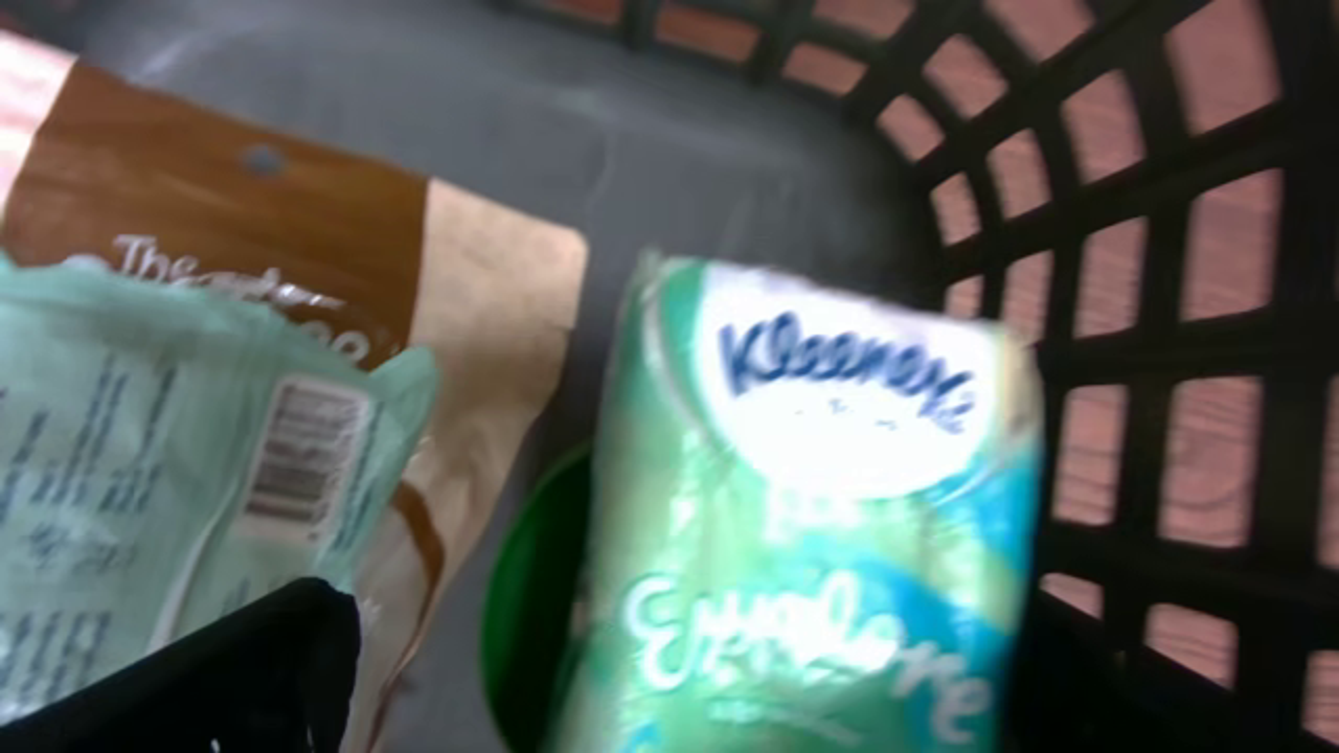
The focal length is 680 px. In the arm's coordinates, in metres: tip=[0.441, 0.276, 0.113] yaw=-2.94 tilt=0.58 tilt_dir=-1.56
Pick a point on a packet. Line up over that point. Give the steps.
Packet: at (821, 440)
Where the gripper would land: (665, 618)
Error right in the picture ≈ 0.014 m
Error up in the picture ≈ 0.026 m
Picture right, in the arm's axes = (cos(yaw), sin(yaw)) = (cos(-2.94), sin(-2.94)) = (-0.980, -0.200)
Picture up, in the arm's axes = (-sin(yaw), cos(yaw)) = (0.200, -0.980)
Move = error right × picture right + error up × picture up = 0.014 × (-0.980, -0.200) + 0.026 × (0.200, -0.980) = (-0.009, -0.028) m
New position = tip + move = (0.441, 0.276) + (-0.009, -0.028) = (0.432, 0.248) m
Length of the move = √((-0.009)² + (-0.028)²) = 0.029 m
Lined up before moving (within 0.02 m)? 0.029 ≥ 0.02, so no
